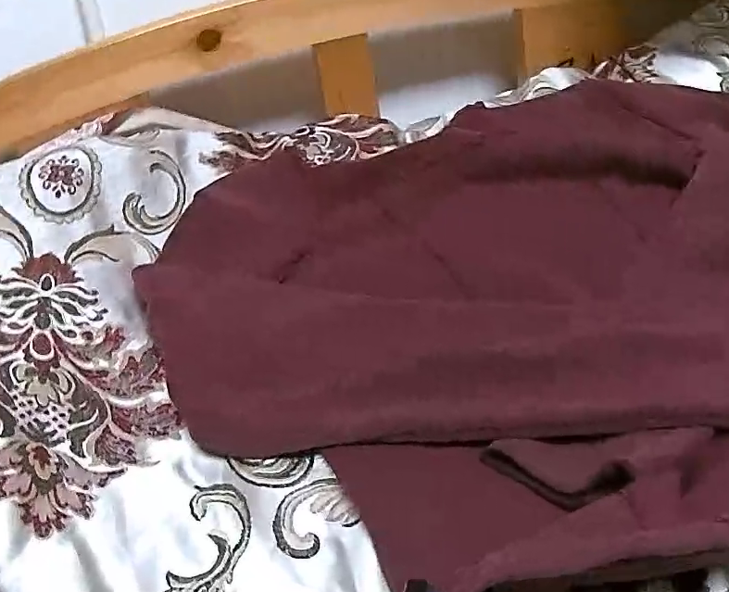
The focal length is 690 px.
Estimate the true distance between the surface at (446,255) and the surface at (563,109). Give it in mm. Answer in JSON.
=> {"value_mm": 188}
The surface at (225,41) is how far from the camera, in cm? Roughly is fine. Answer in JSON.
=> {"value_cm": 54}
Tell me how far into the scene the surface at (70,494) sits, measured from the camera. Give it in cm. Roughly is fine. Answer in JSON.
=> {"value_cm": 31}
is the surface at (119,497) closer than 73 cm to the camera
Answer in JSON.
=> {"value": true}
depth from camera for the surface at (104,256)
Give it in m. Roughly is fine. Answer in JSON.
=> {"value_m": 0.45}
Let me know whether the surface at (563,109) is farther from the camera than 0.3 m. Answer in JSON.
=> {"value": true}
